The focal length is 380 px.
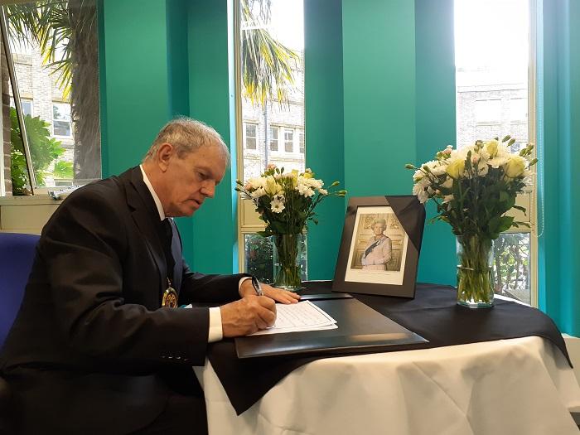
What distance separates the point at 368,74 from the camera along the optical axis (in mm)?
2027

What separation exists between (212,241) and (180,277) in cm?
104

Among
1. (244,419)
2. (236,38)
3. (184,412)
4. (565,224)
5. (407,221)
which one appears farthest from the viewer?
(236,38)

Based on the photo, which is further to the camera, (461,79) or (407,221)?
(461,79)

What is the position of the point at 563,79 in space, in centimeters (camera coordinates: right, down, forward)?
(156, -79, 219)

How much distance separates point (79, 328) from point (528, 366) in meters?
1.03

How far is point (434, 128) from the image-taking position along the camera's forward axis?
226 cm

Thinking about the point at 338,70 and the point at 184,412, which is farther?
the point at 338,70

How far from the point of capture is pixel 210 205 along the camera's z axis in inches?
94.9

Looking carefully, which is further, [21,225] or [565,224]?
[21,225]

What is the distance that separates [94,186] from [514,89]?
2.51 m

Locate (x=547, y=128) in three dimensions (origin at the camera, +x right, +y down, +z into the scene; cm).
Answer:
(153, -53, 228)

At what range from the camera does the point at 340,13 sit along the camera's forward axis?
2361mm

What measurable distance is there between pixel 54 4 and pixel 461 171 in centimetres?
305

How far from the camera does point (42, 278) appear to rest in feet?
3.38

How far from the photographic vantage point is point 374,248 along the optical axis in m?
1.45

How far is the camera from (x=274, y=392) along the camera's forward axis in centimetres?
81

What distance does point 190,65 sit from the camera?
8.00ft

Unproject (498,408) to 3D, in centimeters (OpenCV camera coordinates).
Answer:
(47, 43, 86)

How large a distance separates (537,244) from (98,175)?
2.94 meters

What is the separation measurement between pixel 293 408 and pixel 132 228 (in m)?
0.63

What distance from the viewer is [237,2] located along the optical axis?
8.52ft

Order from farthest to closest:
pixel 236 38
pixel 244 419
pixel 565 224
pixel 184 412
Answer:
pixel 236 38 → pixel 565 224 → pixel 184 412 → pixel 244 419
